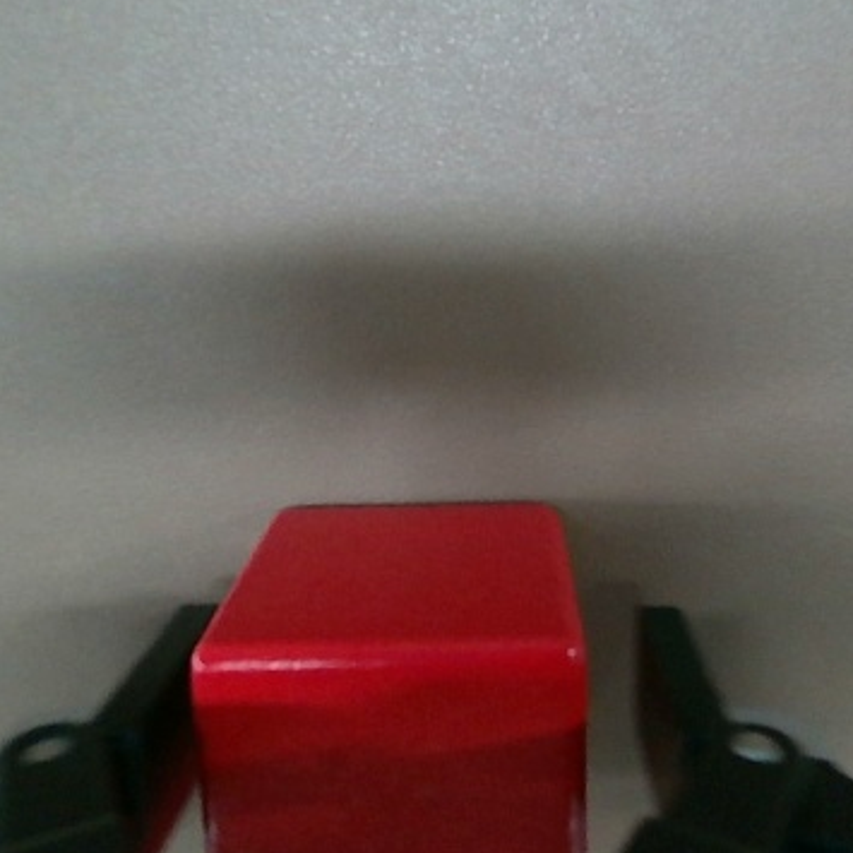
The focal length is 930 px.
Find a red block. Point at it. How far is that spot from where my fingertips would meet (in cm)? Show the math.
Where the fingertips would meet: pixel (429, 646), depth ≈ 16.4 cm
Red block: pixel (392, 657), depth ≈ 11.3 cm
Forward = object depth − fingertip depth = 11.3 − 16.4 = -5.1 cm
Right of the fingertips ≈ -0.1 cm
Down from the fingertips ≈ -1.8 cm
Straight-line distance = √(forward² + right² + down²) = √((-5.1)² + (-0.1)² + (-1.8)²) = 5.4 cm
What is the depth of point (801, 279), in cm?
15.6
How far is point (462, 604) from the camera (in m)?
0.124
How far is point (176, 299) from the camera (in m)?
0.154
